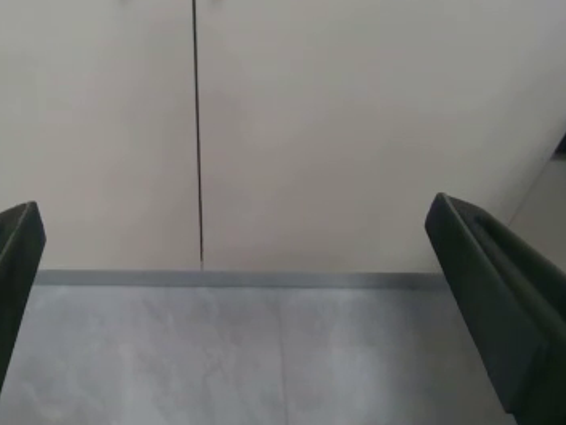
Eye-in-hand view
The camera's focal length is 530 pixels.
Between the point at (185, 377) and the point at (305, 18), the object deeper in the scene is the point at (185, 377).
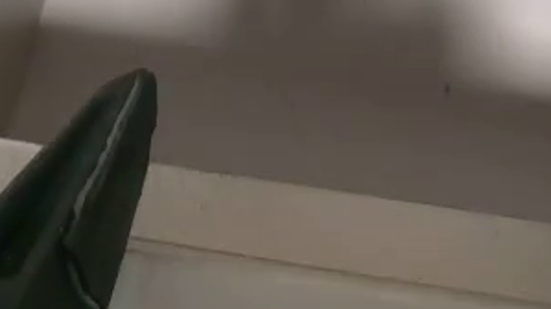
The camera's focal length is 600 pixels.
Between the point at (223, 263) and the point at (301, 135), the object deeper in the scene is the point at (301, 135).
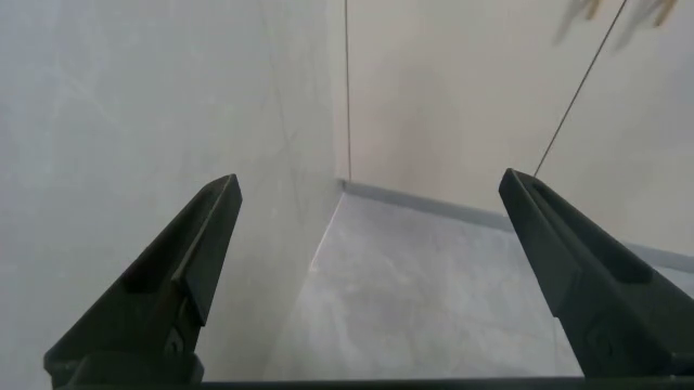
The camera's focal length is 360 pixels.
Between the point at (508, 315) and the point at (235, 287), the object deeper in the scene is the point at (508, 315).
